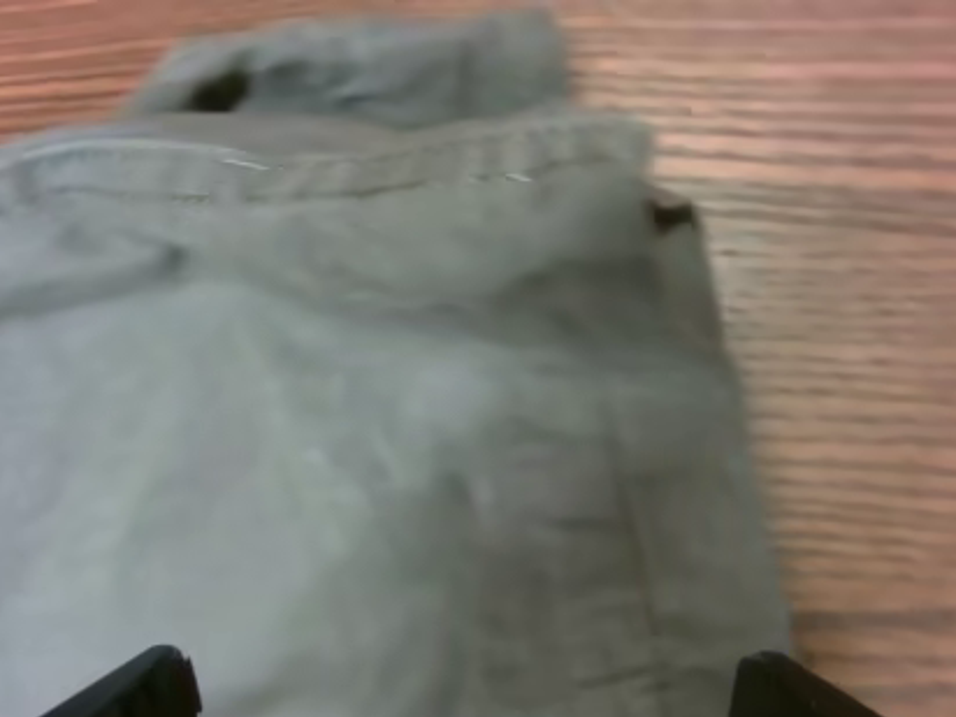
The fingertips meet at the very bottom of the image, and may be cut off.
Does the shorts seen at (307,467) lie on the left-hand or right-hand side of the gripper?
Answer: left
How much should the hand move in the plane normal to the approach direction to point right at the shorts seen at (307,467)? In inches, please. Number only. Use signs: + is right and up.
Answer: [-1.6, -0.8]
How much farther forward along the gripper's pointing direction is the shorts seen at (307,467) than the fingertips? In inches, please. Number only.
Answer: 3.8
